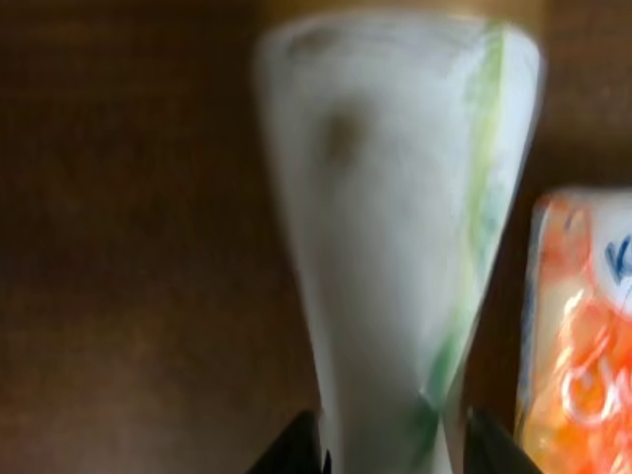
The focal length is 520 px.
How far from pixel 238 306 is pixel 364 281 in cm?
3.3

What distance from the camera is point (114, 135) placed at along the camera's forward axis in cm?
13.1

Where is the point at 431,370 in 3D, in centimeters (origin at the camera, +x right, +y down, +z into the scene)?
(2.7, 3.1, 11.8)

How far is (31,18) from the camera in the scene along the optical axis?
130 mm

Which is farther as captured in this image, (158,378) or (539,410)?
(158,378)

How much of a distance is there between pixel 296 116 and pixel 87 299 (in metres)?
0.07

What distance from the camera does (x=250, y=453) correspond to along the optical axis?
13.5 centimetres

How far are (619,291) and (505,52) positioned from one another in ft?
0.20

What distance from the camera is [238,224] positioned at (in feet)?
0.43

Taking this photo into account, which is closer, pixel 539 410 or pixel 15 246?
pixel 539 410

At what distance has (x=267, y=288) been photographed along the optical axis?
131 mm

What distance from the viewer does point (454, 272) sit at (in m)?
0.12

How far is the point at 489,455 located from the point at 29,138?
0.400 feet

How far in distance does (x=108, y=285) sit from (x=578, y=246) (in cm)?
10.9

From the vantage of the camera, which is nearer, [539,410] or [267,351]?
[539,410]

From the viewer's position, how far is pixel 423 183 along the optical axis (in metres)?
0.12

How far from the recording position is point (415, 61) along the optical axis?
0.375 ft

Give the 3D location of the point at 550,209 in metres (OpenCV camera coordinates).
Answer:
(0.048, -0.006, 0.101)

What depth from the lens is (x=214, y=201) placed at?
13.0 centimetres

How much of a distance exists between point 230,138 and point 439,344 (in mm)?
69

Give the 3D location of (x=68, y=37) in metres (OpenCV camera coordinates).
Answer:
(-0.056, -0.046, 0.130)
